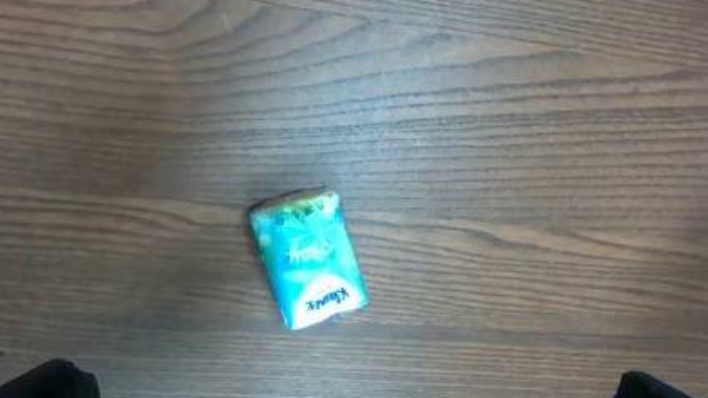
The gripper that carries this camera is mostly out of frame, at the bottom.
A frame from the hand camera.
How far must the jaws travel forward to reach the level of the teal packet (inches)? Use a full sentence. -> The axial distance from the jaws to the teal packet is 7.9 in.
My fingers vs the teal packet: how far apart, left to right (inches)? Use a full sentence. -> For the fingers to line up with the teal packet, the hand should shift 1.1 in to the left.
